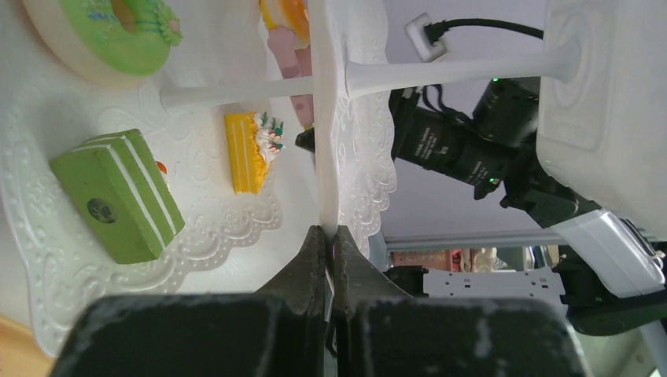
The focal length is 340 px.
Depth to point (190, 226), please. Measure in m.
0.280 m
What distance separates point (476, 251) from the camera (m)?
0.998 m
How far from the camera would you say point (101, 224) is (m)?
0.189 m
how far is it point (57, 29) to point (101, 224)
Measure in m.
0.103 m
